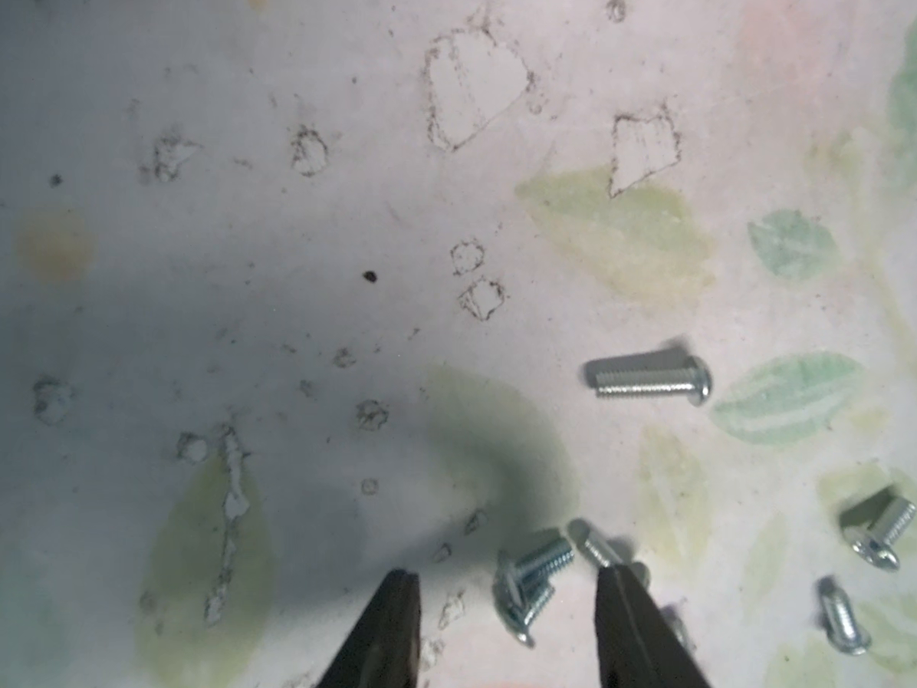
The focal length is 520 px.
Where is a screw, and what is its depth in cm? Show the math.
Position in the image: (630, 382)
Endpoints: (598, 372), (711, 383)
Size in pixels = √((711 − 598)² + (383 − 372)²) = 114 px
Actual size ≈ 2.3 cm
Depth = focal length × actual size ÷ size in pixels = 520 × 2.3 ÷ 114 = 10.5 cm
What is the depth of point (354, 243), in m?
0.098
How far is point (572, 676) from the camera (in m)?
0.121
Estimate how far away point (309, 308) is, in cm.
9.9
